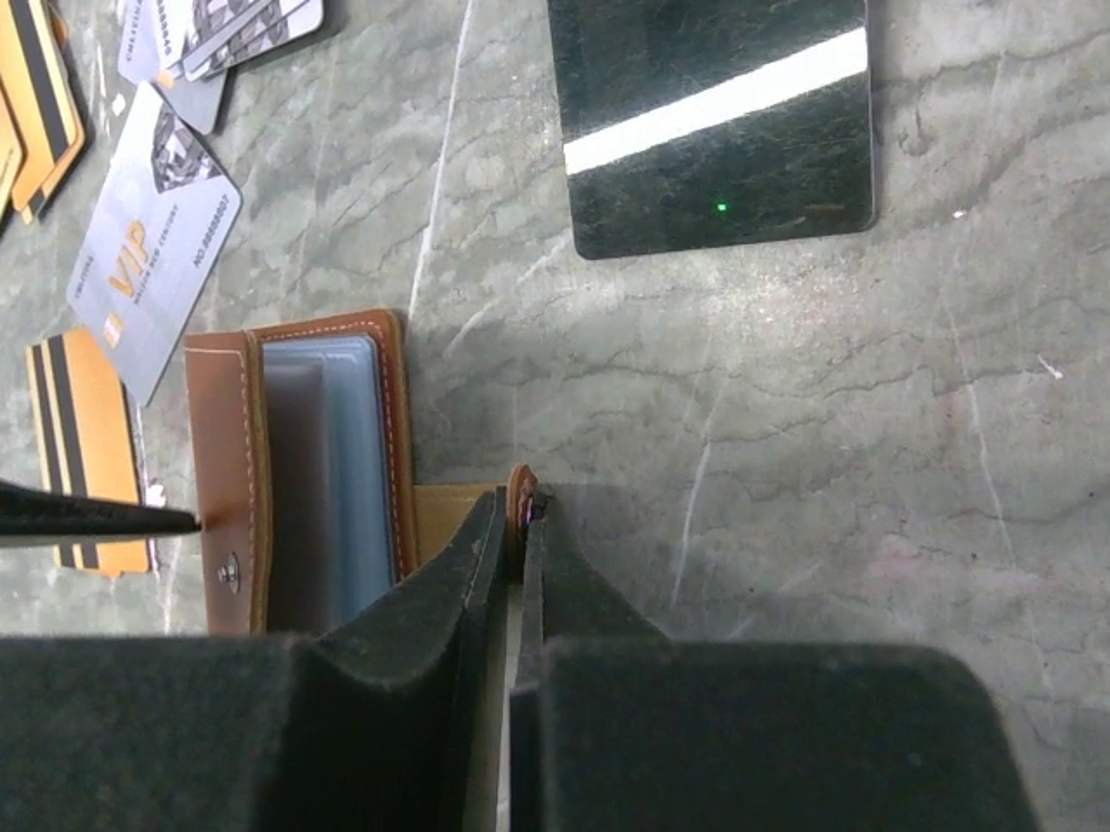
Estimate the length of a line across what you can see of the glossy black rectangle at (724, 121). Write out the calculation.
Actual span ≈ 5.3 cm
Edge pixels: (563, 129), (870, 115)
Span in the image = sqrt((870 - 563)^2 + (129 - 115)^2) = 307 px
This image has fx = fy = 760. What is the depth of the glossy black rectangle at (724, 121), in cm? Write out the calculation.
Depth = focal length * actual span / span in the image = 760 * 5.3 / 307 = 13.1 cm
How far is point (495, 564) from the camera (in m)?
0.103
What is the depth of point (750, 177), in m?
0.121
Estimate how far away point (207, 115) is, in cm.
20.3
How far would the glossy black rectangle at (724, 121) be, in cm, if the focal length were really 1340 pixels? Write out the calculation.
Depth = focal length * actual span / span in the image = 1340 * 5.3 / 307 = 23.1 cm
